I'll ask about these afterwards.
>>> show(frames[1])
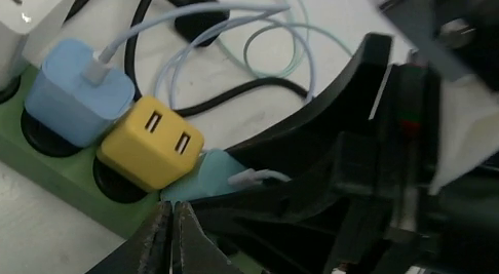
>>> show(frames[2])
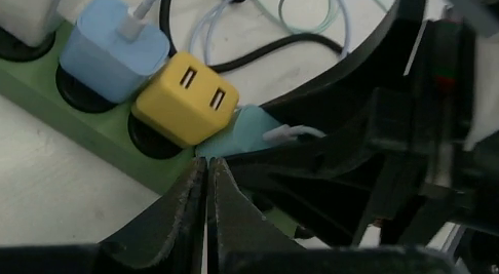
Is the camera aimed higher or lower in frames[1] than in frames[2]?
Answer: higher
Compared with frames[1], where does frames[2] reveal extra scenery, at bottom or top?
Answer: bottom
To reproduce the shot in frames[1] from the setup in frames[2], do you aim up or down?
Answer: up
